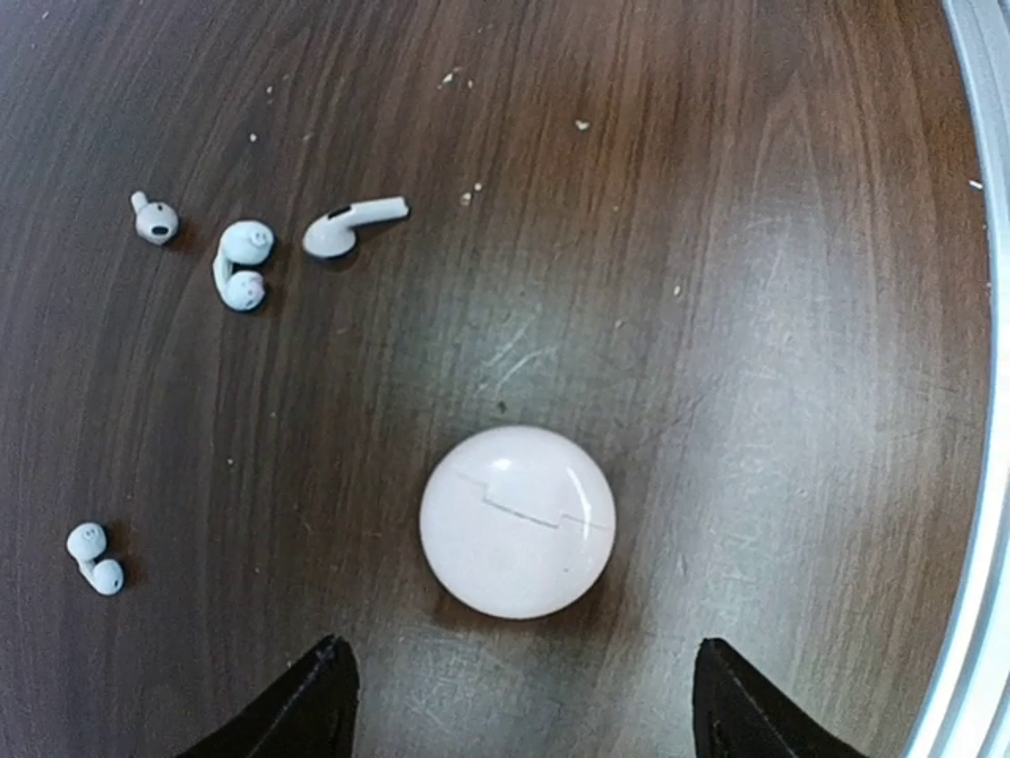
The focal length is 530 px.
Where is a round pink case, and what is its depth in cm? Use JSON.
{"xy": [515, 521], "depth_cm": 12.4}
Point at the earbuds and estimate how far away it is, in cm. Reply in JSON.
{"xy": [245, 242], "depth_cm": 14.6}
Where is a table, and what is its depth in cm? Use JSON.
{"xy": [758, 239], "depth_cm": 14.4}
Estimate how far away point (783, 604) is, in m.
0.134
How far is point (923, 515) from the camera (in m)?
0.132
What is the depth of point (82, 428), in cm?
16.1
